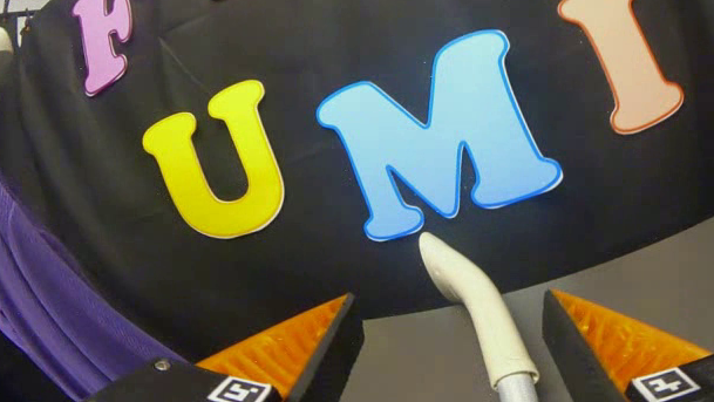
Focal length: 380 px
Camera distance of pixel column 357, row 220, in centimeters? approximately 67.9cm
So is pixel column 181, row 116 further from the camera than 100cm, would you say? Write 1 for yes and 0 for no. 0
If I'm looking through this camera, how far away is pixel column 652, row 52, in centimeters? approximately 45.4cm
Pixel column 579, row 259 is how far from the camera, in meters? approximately 0.586m
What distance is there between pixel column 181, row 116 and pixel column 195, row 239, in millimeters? approximately 285mm
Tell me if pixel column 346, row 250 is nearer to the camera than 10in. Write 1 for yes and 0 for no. 0
